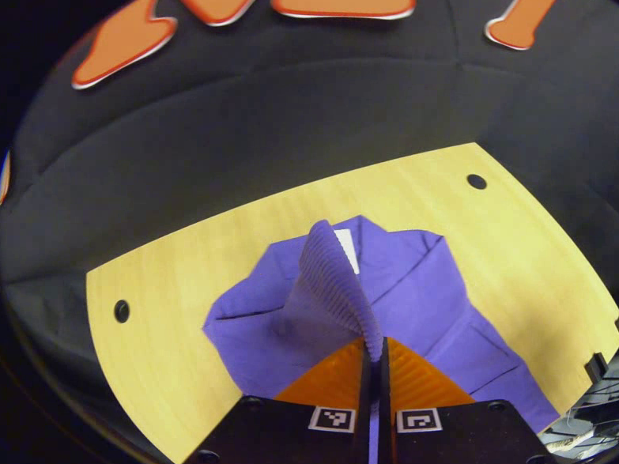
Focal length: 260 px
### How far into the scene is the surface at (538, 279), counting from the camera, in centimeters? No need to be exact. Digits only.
36

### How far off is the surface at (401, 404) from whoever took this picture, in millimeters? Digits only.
69

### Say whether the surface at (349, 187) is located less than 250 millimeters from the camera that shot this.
no

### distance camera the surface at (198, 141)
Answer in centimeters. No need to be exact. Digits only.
33

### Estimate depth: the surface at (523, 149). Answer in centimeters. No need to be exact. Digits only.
54

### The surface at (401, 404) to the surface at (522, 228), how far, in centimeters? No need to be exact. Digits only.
59

